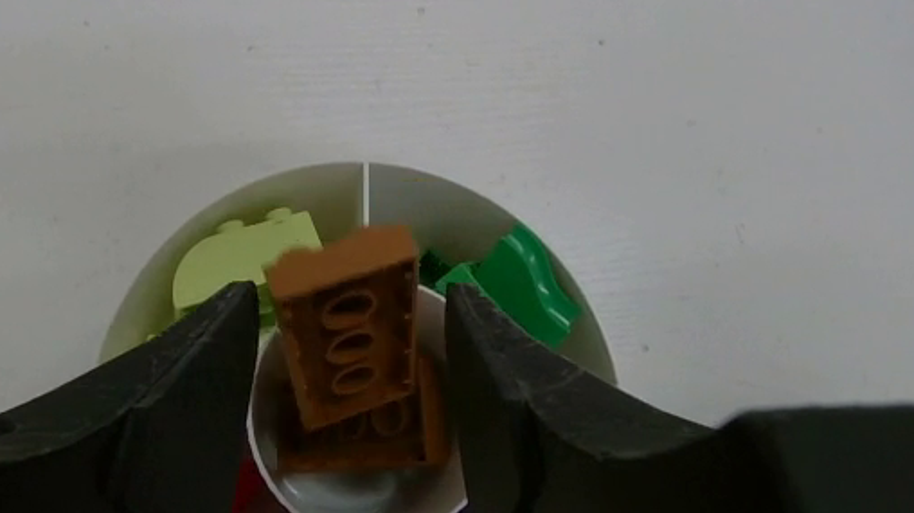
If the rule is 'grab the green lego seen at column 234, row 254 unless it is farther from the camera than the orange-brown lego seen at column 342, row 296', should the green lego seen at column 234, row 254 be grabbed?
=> No
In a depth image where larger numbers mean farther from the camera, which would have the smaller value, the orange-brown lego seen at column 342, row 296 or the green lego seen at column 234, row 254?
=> The orange-brown lego
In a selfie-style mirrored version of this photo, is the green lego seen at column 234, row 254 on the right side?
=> Yes
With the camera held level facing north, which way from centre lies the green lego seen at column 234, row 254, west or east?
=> West
